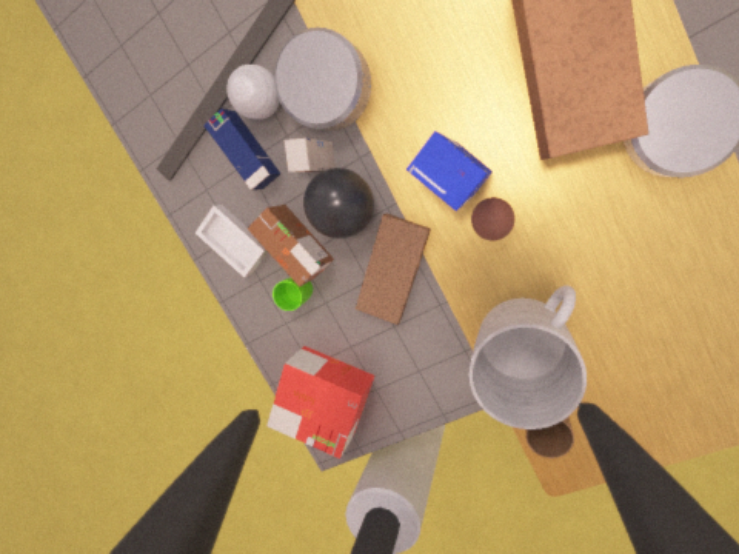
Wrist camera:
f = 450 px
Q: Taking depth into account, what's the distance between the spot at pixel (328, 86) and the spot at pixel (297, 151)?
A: 6.6 centimetres
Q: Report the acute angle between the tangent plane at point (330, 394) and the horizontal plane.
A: 1°
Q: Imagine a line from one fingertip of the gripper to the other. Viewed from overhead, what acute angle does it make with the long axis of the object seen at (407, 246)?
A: 71°
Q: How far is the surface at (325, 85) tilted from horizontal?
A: 0°
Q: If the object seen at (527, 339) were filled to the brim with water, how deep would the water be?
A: 8.4 centimetres
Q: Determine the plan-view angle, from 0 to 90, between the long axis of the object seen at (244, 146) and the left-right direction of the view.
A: 52°
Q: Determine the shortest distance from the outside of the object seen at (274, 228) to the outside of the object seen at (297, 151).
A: 5.0 centimetres
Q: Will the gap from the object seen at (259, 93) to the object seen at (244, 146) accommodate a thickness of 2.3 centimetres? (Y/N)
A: N
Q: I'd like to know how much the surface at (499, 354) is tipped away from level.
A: 0°
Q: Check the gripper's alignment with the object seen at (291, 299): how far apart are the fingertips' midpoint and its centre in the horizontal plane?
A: 20.5 centimetres
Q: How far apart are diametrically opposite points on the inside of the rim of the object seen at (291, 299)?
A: 3.0 centimetres
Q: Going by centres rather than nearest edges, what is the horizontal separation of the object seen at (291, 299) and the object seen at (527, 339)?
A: 24.4 centimetres
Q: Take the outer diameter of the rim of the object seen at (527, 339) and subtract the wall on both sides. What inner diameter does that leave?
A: 8.9 centimetres
